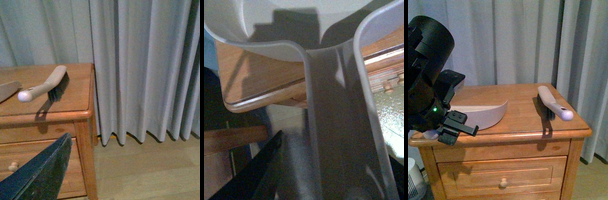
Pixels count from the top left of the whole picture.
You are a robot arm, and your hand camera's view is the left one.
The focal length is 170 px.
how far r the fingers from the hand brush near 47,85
approximately 0.386 metres
